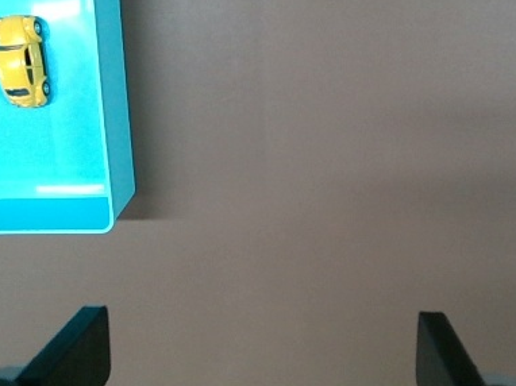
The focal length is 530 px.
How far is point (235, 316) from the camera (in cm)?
66.3
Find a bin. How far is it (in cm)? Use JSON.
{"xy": [122, 83], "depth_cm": 59.5}
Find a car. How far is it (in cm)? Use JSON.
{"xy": [20, 61], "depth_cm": 56.9}
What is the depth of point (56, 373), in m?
0.12
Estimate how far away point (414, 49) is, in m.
0.60
